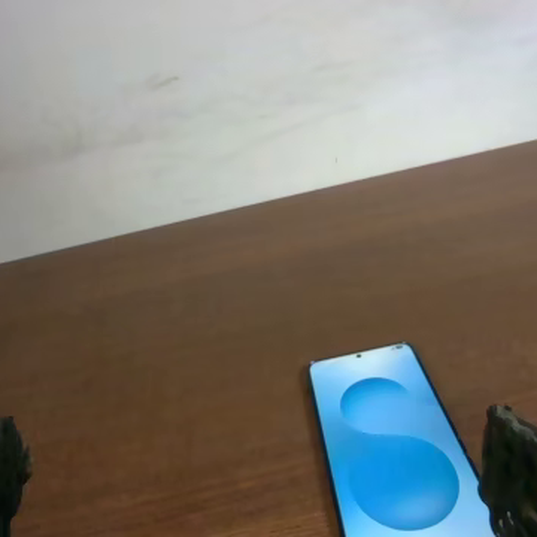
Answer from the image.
Does the end effector have to travel left to line up with the phone? Reply YES or NO.
NO
What depth does the camera see the phone at? No need to be exact.
0.26 m
wrist camera vertical offset from the gripper axis to the phone
No need to be exact.
0.14 m down
